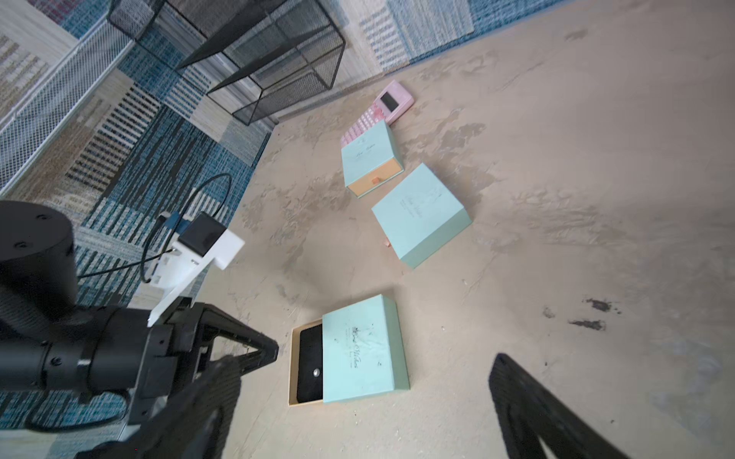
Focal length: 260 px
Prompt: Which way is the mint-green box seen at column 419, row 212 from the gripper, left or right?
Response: Right.

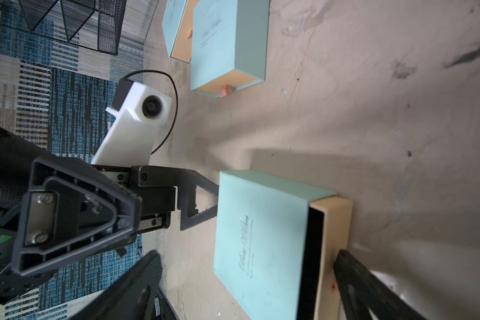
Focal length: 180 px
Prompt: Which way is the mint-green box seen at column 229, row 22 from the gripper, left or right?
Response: Left.

